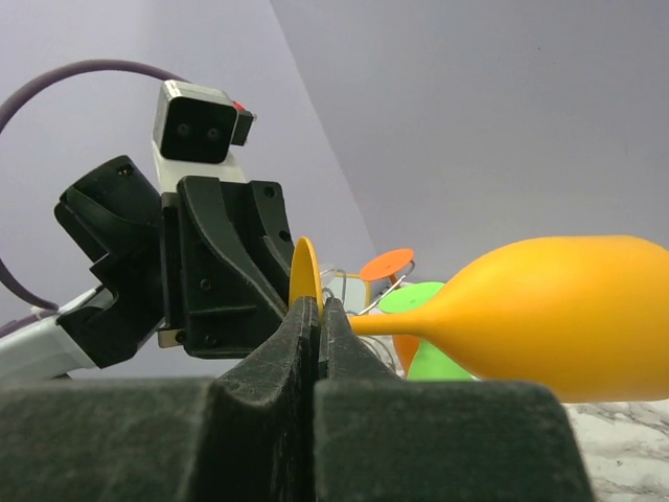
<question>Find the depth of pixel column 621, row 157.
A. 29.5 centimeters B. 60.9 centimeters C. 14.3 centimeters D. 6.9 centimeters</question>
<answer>B</answer>
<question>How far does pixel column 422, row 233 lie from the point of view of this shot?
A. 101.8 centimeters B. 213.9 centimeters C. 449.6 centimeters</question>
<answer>A</answer>
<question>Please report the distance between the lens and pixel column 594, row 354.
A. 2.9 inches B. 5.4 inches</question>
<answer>B</answer>
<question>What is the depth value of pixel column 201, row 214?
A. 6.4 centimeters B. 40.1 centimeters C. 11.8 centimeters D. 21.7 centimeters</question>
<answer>D</answer>
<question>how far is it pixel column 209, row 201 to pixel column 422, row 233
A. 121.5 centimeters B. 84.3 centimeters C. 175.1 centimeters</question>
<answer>B</answer>
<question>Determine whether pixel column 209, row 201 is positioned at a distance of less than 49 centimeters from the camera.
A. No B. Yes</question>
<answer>B</answer>
